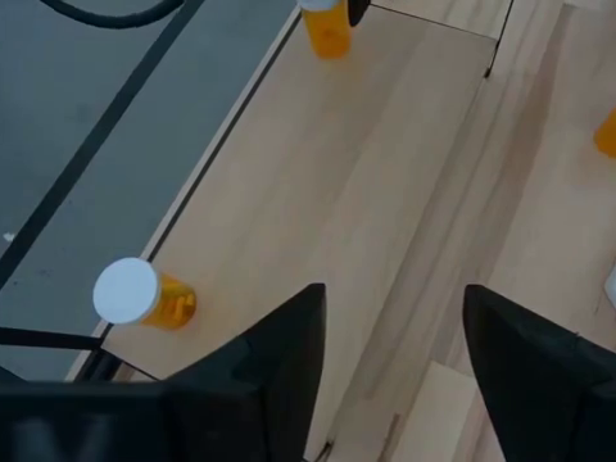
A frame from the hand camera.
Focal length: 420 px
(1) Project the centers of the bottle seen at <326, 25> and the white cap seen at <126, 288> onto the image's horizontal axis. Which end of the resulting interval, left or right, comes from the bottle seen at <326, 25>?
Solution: right
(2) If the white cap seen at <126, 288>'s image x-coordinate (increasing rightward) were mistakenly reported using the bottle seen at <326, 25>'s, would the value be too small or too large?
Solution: too large
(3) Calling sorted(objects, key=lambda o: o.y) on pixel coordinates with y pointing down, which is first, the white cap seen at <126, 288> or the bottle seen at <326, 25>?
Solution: the bottle
